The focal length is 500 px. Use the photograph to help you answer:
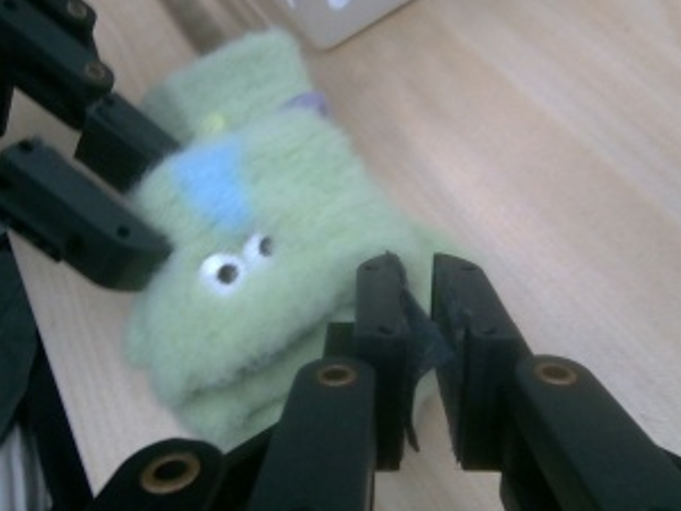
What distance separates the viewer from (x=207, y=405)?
10.4cm

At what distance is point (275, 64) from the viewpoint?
14.2 cm

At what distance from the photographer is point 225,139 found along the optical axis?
0.401ft

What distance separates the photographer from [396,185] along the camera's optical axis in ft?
0.560

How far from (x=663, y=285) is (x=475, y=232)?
56 millimetres

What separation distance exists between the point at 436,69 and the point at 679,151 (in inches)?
3.46

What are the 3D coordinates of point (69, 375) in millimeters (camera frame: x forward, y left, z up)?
(173, 92, -41)

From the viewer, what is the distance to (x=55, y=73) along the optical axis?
136mm

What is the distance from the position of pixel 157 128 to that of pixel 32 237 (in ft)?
0.137

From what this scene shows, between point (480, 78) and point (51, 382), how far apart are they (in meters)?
0.251

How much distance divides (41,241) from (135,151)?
0.032m

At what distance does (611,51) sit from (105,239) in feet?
0.570

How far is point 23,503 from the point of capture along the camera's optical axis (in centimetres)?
24.9

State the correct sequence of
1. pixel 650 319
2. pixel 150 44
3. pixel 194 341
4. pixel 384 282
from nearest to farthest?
1. pixel 384 282
2. pixel 194 341
3. pixel 650 319
4. pixel 150 44

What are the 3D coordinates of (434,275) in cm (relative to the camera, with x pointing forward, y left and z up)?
(9.1, -1.8, -0.4)

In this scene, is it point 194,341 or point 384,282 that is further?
point 194,341

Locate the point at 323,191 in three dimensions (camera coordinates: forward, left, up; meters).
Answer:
(0.096, 0.003, 0.012)

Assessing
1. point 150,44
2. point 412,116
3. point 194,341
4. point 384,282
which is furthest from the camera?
point 150,44

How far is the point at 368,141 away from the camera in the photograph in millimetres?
180

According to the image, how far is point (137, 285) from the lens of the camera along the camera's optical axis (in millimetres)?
124

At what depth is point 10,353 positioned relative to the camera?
27.5cm

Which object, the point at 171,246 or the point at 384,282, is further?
the point at 171,246

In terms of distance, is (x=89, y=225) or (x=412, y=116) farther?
(x=412, y=116)
